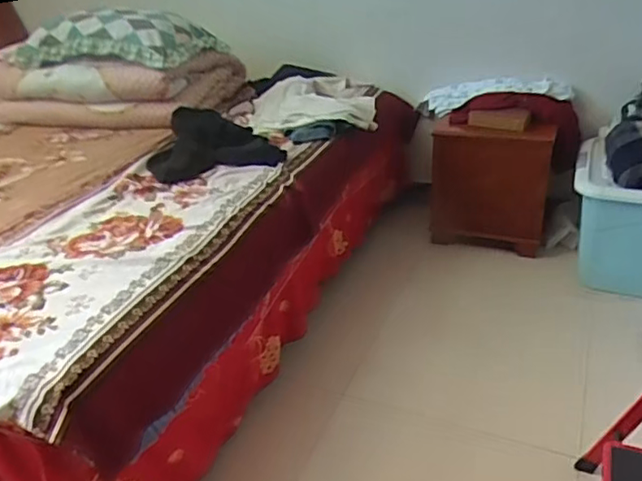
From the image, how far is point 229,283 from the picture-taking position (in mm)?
1278

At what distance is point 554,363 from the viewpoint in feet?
6.155

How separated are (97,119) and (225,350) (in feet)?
3.781

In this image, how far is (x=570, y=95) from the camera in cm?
200.9

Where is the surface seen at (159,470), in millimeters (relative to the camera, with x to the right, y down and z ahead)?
(-316, 451, 1136)

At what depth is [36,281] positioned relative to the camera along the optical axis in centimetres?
120.3

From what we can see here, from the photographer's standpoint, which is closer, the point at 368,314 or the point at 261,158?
the point at 261,158

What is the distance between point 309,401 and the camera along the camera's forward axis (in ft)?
5.042

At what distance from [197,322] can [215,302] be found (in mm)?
59

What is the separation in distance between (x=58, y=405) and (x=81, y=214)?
25.83 inches

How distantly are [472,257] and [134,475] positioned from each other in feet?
4.552

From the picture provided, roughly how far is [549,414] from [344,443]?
2.544 ft

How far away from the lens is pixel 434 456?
139.9 cm

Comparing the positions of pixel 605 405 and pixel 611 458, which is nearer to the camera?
pixel 611 458

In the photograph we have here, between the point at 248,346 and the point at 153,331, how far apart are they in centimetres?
31.9

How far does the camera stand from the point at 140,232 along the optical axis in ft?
4.464

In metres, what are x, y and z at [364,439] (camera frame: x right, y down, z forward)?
(0.111, 0.508, 1.484)

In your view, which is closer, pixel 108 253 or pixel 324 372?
pixel 108 253

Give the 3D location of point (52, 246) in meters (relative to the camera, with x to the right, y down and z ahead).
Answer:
(-0.617, 0.014, 1.334)

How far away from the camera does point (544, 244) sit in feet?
6.919

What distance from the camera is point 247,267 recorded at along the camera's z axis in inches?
53.29

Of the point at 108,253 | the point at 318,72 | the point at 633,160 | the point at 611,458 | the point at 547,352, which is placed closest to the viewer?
the point at 611,458

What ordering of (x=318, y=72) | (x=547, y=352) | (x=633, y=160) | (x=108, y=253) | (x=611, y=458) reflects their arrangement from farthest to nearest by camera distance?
(x=318, y=72) > (x=547, y=352) > (x=633, y=160) > (x=108, y=253) > (x=611, y=458)
